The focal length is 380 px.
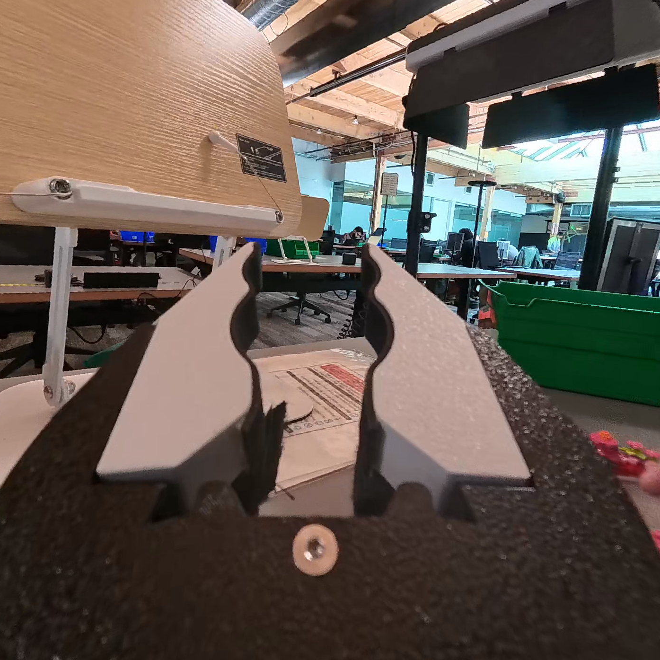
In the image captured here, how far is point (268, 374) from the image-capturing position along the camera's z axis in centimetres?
40.9

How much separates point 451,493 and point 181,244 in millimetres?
3551

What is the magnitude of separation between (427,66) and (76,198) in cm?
48.0

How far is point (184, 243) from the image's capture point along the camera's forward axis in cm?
322.7

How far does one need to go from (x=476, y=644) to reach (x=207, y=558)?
3.3 cm

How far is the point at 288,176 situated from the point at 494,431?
1.282ft

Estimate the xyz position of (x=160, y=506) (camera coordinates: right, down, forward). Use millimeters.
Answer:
(-27, 27, 62)

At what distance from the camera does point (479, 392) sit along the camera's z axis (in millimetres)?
80

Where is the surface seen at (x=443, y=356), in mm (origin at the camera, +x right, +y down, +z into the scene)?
(25, 5, 88)

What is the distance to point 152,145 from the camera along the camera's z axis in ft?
0.86

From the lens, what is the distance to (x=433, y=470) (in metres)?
0.07

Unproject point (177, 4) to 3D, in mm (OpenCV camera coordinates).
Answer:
(-131, -280, 289)

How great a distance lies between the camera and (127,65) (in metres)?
0.25

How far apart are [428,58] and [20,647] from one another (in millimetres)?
612

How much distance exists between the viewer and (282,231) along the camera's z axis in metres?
0.39

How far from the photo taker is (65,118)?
213 mm

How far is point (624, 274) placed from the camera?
1.58m
